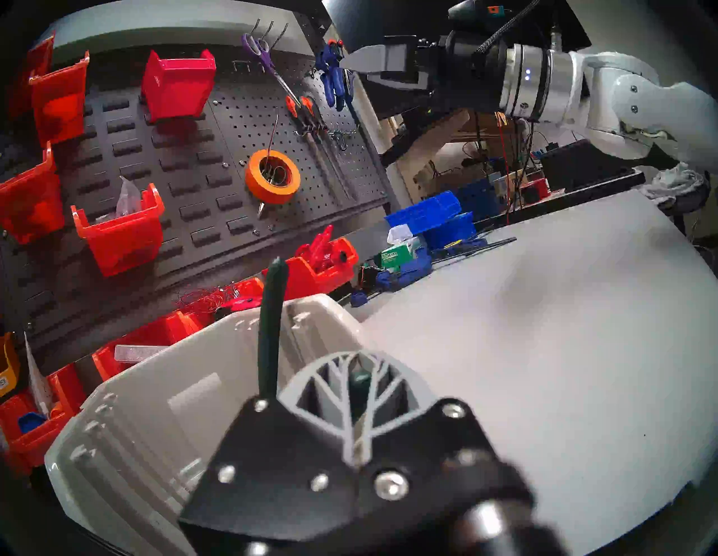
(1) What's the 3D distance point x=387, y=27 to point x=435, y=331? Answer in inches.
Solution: About 28 inches
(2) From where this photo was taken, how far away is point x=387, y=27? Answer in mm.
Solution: About 557 millimetres
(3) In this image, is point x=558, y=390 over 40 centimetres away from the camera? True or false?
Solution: False
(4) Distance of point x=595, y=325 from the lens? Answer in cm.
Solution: About 21 centimetres
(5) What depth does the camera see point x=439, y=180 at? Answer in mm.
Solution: About 1256 millimetres
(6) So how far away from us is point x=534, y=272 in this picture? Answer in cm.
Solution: About 37 centimetres
